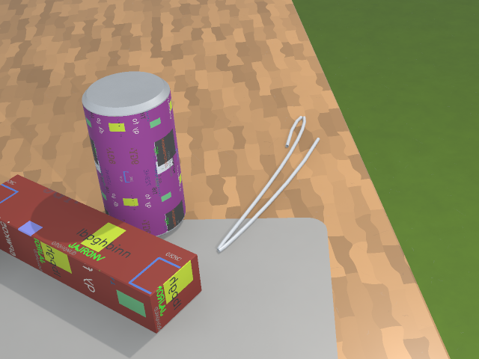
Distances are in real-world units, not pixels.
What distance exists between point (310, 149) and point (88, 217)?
0.227m

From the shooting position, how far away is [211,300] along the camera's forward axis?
51.4 centimetres

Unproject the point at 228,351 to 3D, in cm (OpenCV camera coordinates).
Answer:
(-0.7, 11.4, 47.3)

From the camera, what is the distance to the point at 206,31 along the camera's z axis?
3.019 feet

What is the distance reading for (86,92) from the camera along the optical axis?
529mm

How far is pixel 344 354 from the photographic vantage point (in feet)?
1.527

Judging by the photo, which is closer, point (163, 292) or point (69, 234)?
point (163, 292)

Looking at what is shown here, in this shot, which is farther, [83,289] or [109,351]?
[83,289]

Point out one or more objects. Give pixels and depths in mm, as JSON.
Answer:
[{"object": "box", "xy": [97, 253], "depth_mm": 508}]

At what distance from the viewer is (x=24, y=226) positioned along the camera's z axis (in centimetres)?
53.9

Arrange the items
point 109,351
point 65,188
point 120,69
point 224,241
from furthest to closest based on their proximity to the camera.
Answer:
1. point 120,69
2. point 65,188
3. point 224,241
4. point 109,351

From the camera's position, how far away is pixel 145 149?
52.5 cm

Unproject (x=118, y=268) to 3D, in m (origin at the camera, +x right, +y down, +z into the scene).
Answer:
(-0.084, 0.062, 0.494)

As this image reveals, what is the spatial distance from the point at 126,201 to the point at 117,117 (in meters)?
0.075

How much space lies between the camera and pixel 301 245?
21.95 inches

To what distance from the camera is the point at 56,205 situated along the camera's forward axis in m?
0.560

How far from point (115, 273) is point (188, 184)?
0.540 ft

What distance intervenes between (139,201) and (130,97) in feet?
0.272
